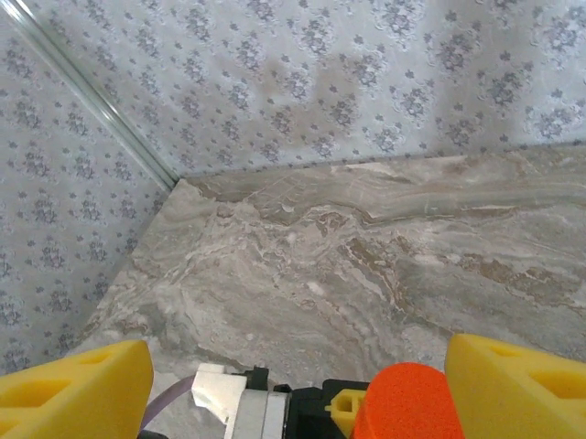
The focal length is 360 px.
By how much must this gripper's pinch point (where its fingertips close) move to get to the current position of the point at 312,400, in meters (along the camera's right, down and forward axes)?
(0.011, 0.081, 0.135)

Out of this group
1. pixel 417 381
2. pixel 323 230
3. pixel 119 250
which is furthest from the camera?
pixel 119 250

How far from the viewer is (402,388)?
0.524ft

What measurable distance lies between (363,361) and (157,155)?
66.8 centimetres

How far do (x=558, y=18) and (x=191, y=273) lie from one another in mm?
620

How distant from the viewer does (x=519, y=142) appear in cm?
52.5

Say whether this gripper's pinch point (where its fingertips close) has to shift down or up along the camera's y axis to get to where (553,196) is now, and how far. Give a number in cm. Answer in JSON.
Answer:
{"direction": "up", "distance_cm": 6.6}

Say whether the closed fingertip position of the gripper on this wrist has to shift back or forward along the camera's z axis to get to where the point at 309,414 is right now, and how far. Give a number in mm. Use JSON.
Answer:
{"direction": "forward", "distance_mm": 127}

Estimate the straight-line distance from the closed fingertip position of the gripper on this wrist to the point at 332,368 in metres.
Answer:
0.365

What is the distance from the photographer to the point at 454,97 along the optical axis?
50.5 centimetres

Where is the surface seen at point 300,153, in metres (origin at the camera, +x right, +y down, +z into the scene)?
(0.013, -0.129, 0.691)

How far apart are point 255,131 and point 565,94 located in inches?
18.96

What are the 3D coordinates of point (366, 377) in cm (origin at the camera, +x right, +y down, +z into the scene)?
(8.2, 17.9, 40.5)

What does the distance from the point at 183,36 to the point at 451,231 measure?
1.666 ft

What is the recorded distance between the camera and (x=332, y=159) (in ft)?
2.219

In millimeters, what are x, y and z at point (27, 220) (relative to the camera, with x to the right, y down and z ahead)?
(-478, 2, 634)

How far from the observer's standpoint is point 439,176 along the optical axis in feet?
1.805

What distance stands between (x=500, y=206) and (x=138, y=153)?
73.7cm

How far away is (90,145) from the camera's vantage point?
0.734 meters

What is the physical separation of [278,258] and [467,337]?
0.493 metres

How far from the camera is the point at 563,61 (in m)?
0.428

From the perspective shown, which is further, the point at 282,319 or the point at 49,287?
the point at 49,287

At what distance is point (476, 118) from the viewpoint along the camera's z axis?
0.519 meters

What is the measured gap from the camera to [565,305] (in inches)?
14.66

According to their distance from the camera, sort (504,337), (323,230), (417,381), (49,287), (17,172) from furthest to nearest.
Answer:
(49,287) > (17,172) > (323,230) > (504,337) > (417,381)

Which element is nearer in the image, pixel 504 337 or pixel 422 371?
pixel 422 371

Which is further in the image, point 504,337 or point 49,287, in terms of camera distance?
point 49,287
